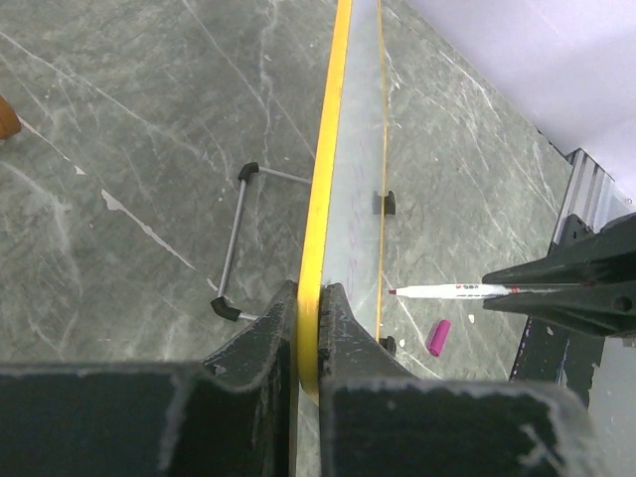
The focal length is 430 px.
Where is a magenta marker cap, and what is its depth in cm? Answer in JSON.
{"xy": [437, 337], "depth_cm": 45.0}
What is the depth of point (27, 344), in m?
0.287
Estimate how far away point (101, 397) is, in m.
0.033
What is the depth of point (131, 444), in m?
0.031
